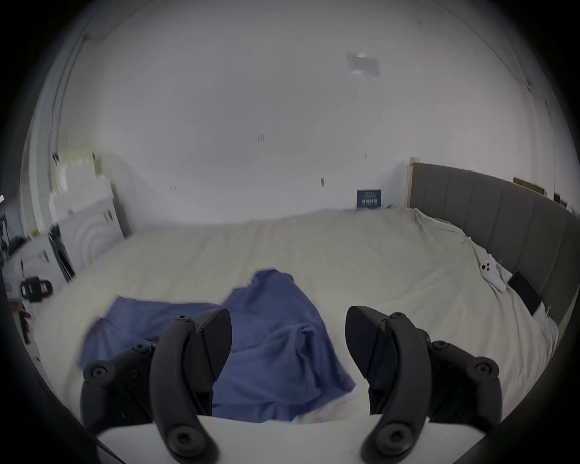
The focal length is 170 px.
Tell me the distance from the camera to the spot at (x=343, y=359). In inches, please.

The camera is 9.3 in from the spot at (x=343, y=359).

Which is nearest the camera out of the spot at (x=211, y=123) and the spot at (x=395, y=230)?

Going with the spot at (x=395, y=230).

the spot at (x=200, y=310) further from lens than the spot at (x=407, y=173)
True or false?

False

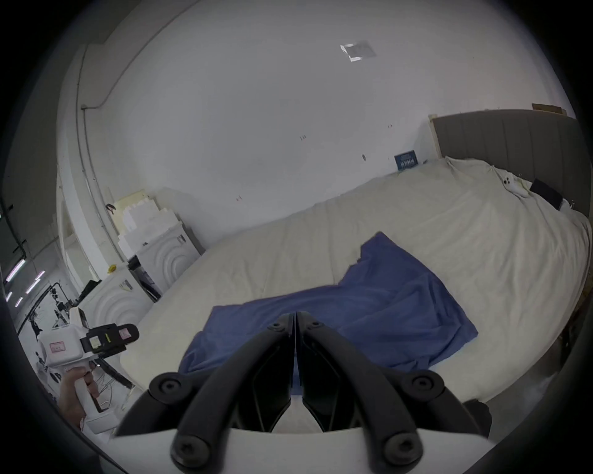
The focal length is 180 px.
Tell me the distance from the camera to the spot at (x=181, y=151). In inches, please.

The camera is 46.7 in from the spot at (x=181, y=151).

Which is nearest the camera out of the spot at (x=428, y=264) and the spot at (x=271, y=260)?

Going with the spot at (x=428, y=264).

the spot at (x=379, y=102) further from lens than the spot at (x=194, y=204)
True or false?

False

